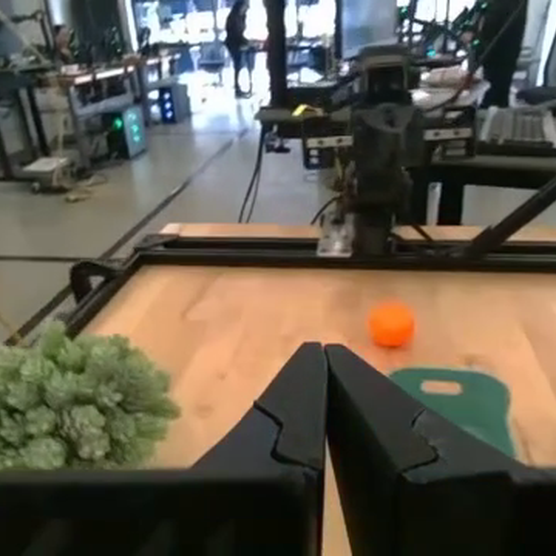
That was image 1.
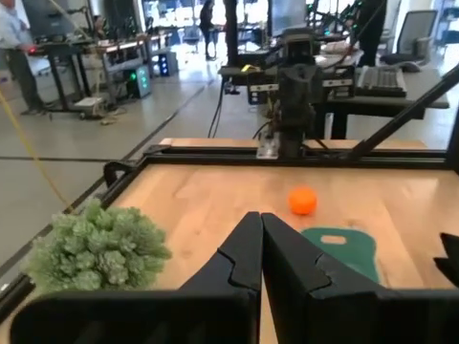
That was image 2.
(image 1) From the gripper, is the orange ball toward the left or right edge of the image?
right
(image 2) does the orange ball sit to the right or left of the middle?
right
